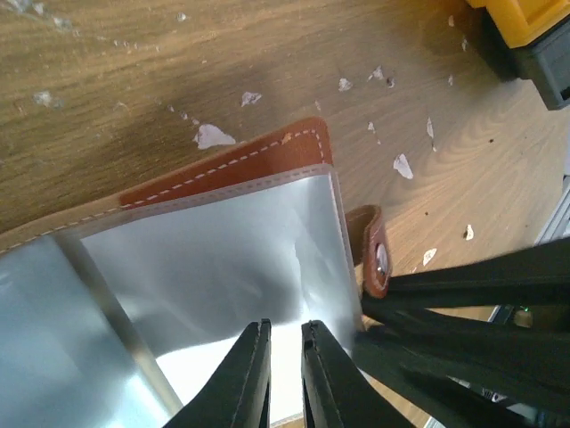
What depth does the camera see the spot at pixel (476, 27) at? (in cm)
Answer: 22.0
Camera distance of the spot at pixel (196, 37)? (in cm)
Answer: 9.7
How far is the spot at pixel (191, 73) from where the picture was taken? (in cm)
Answer: 9.8
